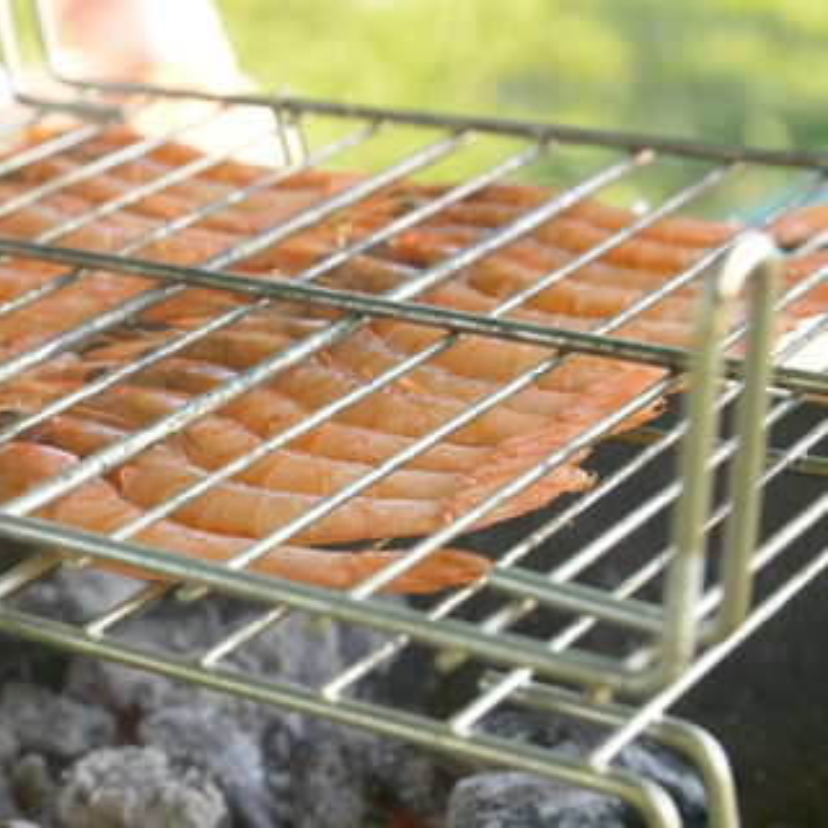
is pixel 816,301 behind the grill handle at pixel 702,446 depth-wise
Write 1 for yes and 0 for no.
1
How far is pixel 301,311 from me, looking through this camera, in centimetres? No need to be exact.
about 88cm
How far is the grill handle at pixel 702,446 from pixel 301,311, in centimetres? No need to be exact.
about 30cm
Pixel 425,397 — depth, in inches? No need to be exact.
about 32in
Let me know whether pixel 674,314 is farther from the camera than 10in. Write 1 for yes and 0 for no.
1
